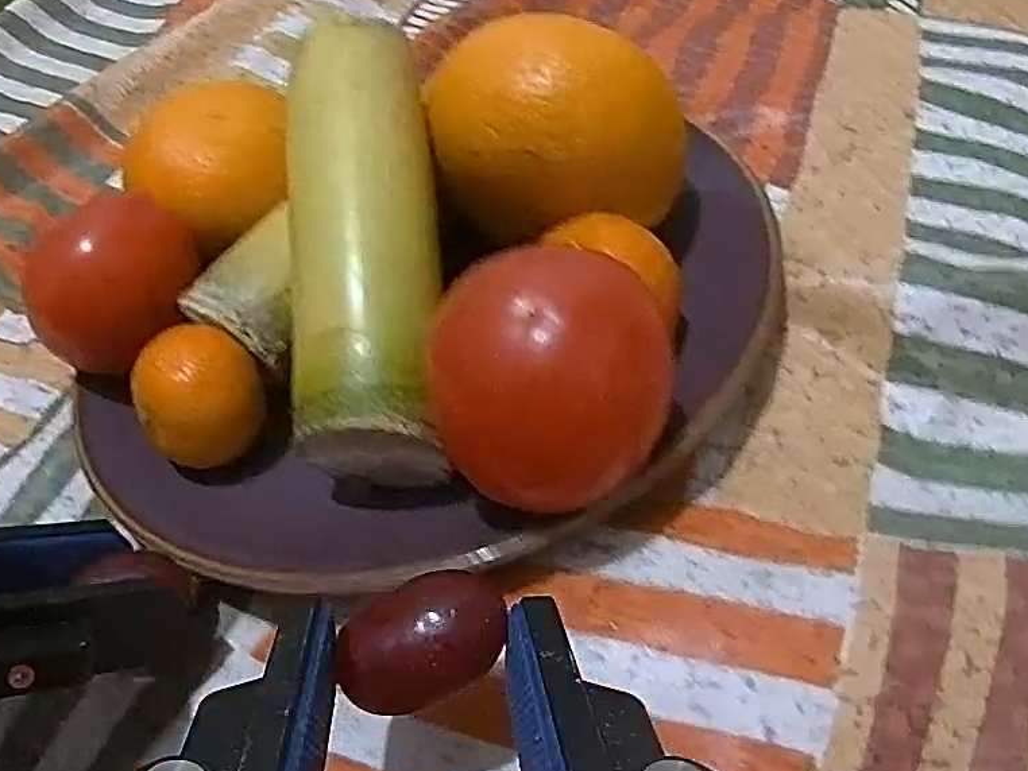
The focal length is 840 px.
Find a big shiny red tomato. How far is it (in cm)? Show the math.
Location: (552, 365)
Edge pixels: (550, 247), (550, 512)
Size in pixels = 512 - 247 = 265 px
Actual size ~ 4.5 cm
Depth = focal length * actual size / size in pixels = 840 * 4.5 / 265 = 14.3 cm
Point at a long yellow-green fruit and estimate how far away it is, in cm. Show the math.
Location: (356, 135)
Edge pixels: (292, 251), (437, 246)
Size in pixels = sqrt((437 - 292)**2 + (251 - 246)**2) = 145 px
Actual size ~ 3.2 cm
Depth = focal length * actual size / size in pixels = 840 * 3.2 / 145 = 18.5 cm
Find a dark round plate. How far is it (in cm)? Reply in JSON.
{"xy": [274, 525], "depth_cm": 18.4}
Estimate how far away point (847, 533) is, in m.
0.154
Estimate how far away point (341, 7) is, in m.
0.333
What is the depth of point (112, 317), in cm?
20.3
